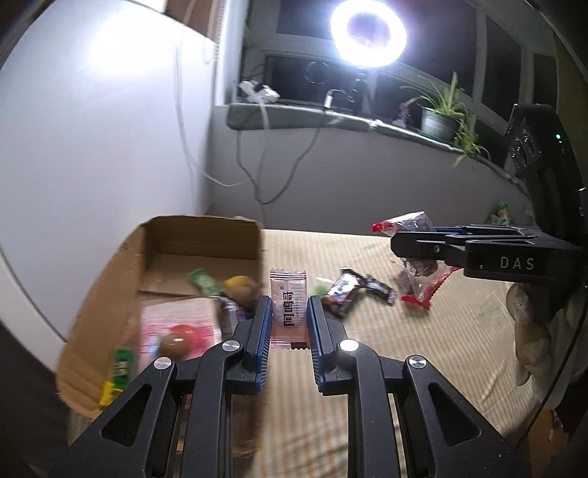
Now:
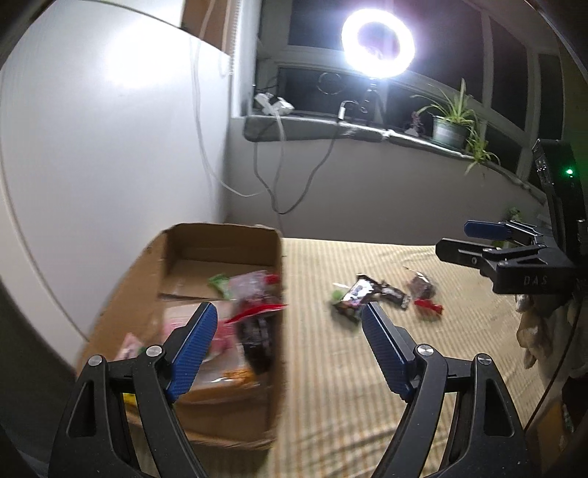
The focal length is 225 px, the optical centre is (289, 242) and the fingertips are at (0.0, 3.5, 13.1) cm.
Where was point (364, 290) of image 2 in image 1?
[349, 285]
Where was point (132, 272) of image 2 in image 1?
[108, 270]
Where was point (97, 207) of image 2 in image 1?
[72, 202]
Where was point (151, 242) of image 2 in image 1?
[128, 238]
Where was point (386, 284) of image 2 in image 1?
[372, 279]
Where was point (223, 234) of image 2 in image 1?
[203, 227]
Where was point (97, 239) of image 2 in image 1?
[73, 236]
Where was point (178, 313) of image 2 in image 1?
[156, 312]
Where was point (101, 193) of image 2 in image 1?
[76, 187]
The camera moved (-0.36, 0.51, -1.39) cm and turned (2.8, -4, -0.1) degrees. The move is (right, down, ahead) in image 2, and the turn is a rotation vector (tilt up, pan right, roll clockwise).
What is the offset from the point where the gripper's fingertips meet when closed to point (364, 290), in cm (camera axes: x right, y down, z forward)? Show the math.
Same point in image 1: (349, 285)
Lens distortion: small
With the camera's turn undone = (349, 285) rotated by (-2.8, 4, 0.1) degrees = (367, 298)
Shift in y = 298 - 290 = 8 px, too small to triangulate
Depth by eye ≈ 28.0 cm
Right of the camera ≈ 9.9 cm
Down from the camera ≈ 6.3 cm
From the fingertips = (right, down, depth) - fingertips = (9.9, 6.3, 28.0) - (0.0, 3.5, 13.1) = (9.9, 2.8, 14.9) cm
Would the fingertips close on that exact spot? no
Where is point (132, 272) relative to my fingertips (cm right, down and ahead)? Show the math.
Same point in image 1: (108, 270)
Lens distortion: too large to triangulate
Depth by eye ≈ 20.9 cm
Right of the camera ≈ -17.9 cm
Down from the camera ≈ 3.4 cm
From the fingertips = (right, down, depth) - fingertips = (-17.9, 3.4, 20.9) - (0.0, 3.5, 13.1) = (-17.9, -0.1, 7.8) cm
Would the fingertips close on that exact spot? no
